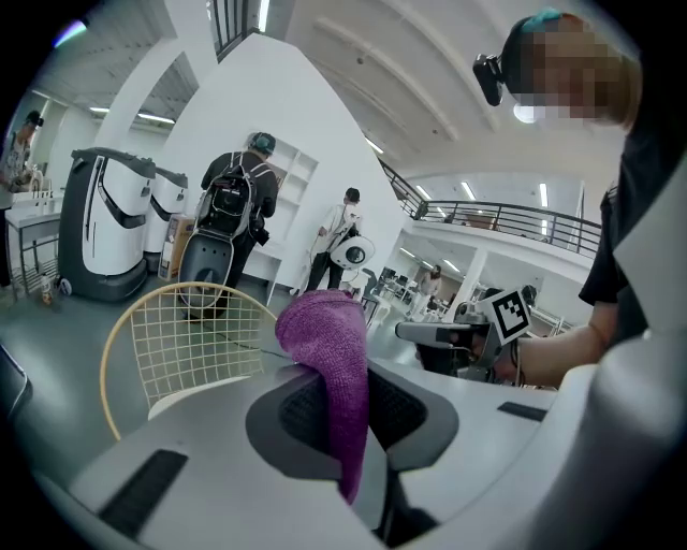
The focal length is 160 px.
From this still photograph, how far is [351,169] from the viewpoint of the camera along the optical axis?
86.80 inches

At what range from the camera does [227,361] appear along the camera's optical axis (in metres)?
0.907

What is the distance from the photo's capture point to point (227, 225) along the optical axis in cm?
92.3

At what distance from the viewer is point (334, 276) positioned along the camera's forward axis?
211.2 cm

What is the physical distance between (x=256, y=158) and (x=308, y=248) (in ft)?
4.933

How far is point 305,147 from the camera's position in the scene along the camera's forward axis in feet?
5.912

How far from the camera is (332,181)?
2139 millimetres

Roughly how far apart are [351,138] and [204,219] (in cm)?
231.5

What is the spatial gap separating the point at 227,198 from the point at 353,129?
7.403 ft

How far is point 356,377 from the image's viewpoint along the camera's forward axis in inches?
3.35

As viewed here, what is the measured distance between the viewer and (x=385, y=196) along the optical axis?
2.664m

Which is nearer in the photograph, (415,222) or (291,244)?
(291,244)

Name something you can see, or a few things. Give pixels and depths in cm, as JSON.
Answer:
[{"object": "cloth", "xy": [333, 353], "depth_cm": 8.7}]

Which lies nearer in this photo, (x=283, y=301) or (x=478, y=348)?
(x=478, y=348)

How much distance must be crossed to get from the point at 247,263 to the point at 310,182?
146.5 cm

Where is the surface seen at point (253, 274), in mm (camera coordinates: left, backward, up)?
(1374, -2246, 24)

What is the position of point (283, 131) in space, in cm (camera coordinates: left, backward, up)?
(79.3, -160.7, 186.1)

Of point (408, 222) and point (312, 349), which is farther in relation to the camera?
point (408, 222)
